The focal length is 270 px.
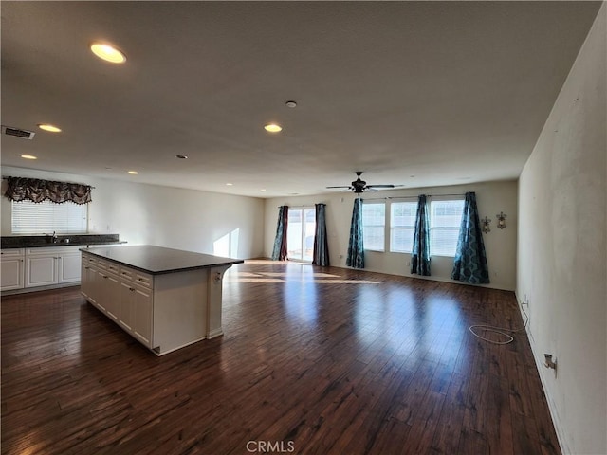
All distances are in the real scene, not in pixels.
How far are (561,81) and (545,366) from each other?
2.20 m

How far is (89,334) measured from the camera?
127 inches

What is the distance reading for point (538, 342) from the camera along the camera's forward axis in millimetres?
2760

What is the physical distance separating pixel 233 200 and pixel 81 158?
5.18 meters

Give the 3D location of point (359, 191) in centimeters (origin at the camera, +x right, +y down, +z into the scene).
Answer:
(106, -67, 502)

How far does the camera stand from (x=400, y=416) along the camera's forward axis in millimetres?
1985

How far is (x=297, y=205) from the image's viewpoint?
9.47m

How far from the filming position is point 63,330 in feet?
10.9

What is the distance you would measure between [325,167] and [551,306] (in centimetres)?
329

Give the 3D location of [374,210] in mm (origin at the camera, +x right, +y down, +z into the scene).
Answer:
(2051, -482, 7766)

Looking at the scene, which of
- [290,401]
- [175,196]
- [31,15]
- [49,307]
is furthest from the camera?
[175,196]

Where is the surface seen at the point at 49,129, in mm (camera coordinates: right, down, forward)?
(-2688, -1040, 2834)

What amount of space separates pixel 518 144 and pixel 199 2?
3526 millimetres

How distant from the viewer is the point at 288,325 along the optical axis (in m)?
3.62

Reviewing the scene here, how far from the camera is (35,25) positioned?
52.0 inches

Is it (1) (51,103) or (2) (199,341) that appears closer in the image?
(1) (51,103)

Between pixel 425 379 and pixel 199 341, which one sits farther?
pixel 199 341

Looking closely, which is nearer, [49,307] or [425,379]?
[425,379]

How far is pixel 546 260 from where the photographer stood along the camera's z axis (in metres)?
2.39

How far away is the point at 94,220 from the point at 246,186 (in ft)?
11.5

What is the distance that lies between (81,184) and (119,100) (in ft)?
16.2

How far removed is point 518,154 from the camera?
3.50 metres

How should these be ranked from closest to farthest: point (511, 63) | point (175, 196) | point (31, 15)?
1. point (31, 15)
2. point (511, 63)
3. point (175, 196)
